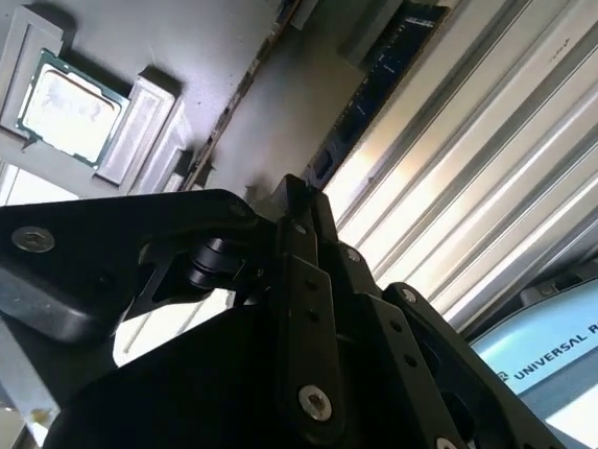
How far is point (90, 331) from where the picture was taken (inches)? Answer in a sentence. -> The camera sees point (90, 331) at a depth of 2.6 in.
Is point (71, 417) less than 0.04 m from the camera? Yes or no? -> no
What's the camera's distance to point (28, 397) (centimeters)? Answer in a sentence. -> From where the picture was taken, point (28, 397) is about 6.2 cm away.
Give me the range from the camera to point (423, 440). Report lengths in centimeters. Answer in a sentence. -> The distance between the lens and point (423, 440) is 6.3 cm.
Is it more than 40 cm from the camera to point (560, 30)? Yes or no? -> no
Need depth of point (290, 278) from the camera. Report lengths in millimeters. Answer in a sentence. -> Along the camera's viewing axis, point (290, 278) is 91 mm out.
